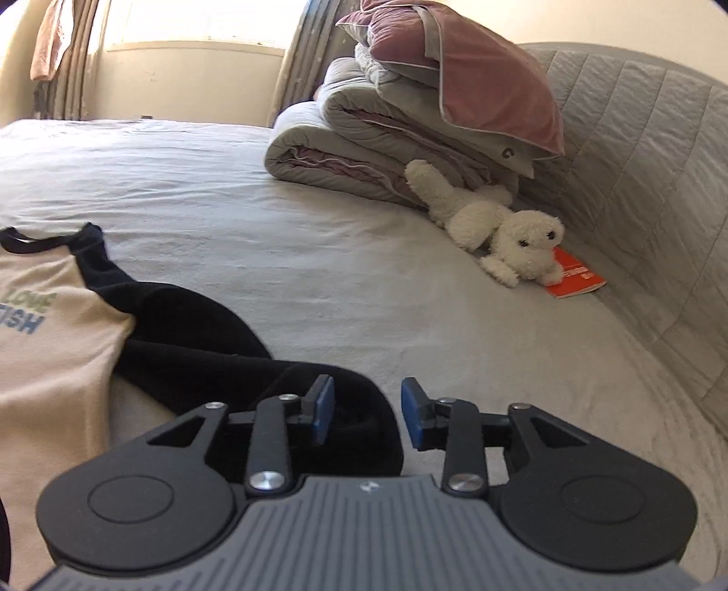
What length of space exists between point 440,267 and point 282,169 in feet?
1.279

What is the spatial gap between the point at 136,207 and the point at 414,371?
17.57 inches

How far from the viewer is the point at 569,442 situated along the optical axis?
6.7 cm

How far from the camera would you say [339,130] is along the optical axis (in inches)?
24.14

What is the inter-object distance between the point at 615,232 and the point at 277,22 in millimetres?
2506

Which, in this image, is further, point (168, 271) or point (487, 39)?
point (487, 39)

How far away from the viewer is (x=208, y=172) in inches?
23.76

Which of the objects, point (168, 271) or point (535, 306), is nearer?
point (168, 271)

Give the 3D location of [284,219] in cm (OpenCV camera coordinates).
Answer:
(-12.2, -12.0, 47.9)

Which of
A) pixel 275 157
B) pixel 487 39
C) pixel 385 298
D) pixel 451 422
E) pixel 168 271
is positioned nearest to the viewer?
pixel 451 422

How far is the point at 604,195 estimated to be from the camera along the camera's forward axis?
1.979 ft

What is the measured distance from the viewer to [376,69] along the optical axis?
1.920ft

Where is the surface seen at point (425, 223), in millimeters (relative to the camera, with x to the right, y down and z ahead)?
(109, -145, 620)

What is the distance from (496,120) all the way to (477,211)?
176mm

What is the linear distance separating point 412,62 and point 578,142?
515 mm

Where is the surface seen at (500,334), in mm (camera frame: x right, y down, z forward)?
(158, 39, 380)

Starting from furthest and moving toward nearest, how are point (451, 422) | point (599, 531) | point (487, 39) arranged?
point (487, 39)
point (451, 422)
point (599, 531)

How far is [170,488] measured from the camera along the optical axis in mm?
49

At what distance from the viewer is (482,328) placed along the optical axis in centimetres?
37.9

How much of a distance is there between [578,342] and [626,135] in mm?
563

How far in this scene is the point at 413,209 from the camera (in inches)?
27.36

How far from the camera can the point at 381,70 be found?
1.826ft

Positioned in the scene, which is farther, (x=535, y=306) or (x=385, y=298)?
(x=535, y=306)
